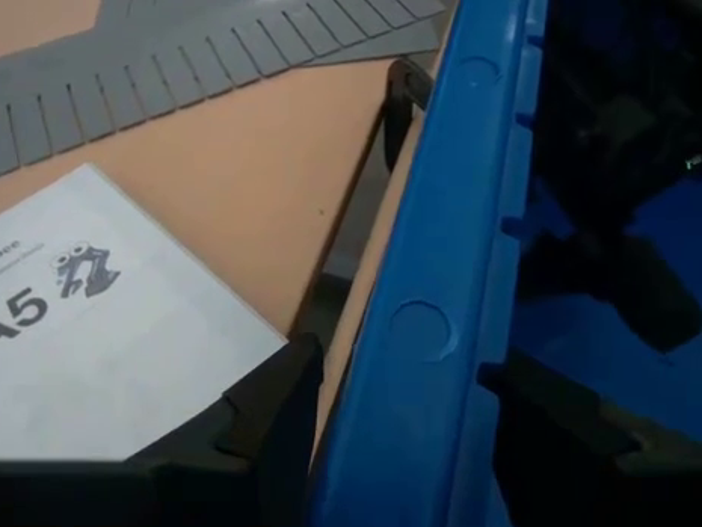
Distance of the spot at pixel (264, 458) from the lens?
(A) 0.029 metres
(B) 0.060 metres
=> B
Distance of the spot at pixel (15, 153) from the lens?
(A) 0.251 metres
(B) 0.130 metres
(C) 0.485 metres
=> C
Distance of the spot at pixel (159, 100) from the lens?
(A) 0.938 metres
(B) 0.514 metres
=> B
Distance of the spot at pixel (18, 26) from the lens?
(A) 0.600 metres
(B) 0.185 metres
(C) 0.274 metres
(D) 0.405 metres
=> A
Distance of the spot at pixel (568, 384) from the lens?
(A) 0.078 metres
(B) 0.044 metres
=> A
